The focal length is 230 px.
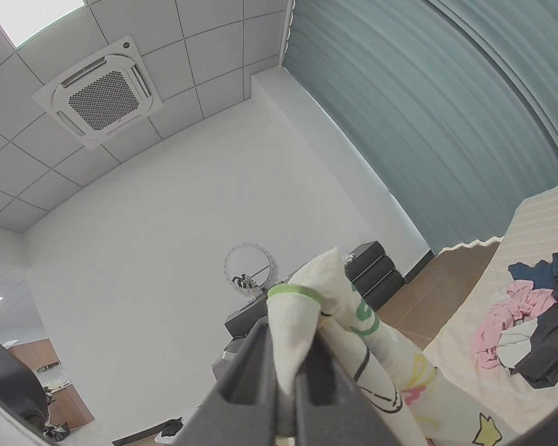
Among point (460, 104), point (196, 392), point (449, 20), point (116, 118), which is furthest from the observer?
point (196, 392)

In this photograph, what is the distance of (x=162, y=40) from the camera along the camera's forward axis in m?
1.413

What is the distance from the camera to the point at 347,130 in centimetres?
229.9

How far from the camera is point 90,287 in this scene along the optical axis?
205.8cm

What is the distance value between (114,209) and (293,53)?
109.31 inches

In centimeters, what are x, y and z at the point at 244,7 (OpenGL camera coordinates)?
(-31.7, 194.1, -152.0)

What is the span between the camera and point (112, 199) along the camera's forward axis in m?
2.304

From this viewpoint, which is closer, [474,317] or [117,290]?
[474,317]

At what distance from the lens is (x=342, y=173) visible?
7.460 feet

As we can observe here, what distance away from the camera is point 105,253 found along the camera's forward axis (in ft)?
7.104

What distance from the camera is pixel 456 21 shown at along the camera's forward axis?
0.795 metres

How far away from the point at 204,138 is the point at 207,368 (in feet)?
8.473

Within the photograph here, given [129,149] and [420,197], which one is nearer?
[420,197]

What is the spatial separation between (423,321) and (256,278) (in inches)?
61.68

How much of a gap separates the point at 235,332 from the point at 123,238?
5.190ft

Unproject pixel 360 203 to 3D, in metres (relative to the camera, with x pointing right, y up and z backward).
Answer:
(0.830, 0.189, -2.227)

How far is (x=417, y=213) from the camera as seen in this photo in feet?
6.876

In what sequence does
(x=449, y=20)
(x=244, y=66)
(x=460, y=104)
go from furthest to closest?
(x=244, y=66)
(x=460, y=104)
(x=449, y=20)

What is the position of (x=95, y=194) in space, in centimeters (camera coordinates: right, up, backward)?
(-222.7, 29.3, -228.5)

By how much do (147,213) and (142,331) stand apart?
1270 millimetres

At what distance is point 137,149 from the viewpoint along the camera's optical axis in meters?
2.394

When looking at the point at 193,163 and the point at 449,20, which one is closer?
the point at 449,20

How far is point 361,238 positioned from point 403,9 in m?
2.130
